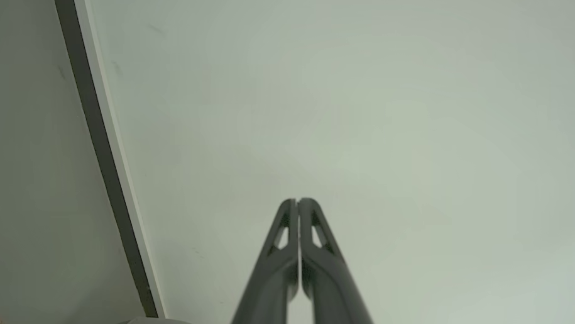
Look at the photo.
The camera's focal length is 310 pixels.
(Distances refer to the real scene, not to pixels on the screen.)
The spot at pixel (196, 299) and the spot at pixel (330, 76) are 76 centimeters apart.
A straight line from the spot at pixel (144, 19) to the spot at pixel (19, 41) would be 22 centimeters long.
A straight line from the spot at pixel (440, 99) to the spot at pixel (535, 37) would be 20 centimeters long.
Along the camera's viewing axis, the spot at pixel (330, 76) is 65 centimeters out.
Depth comparison of the spot at pixel (127, 303) and the spot at pixel (535, 37): the farther is the spot at pixel (127, 303).
Of the spot at pixel (196, 299) and the spot at pixel (144, 19), the one nearer the lens is the spot at pixel (144, 19).
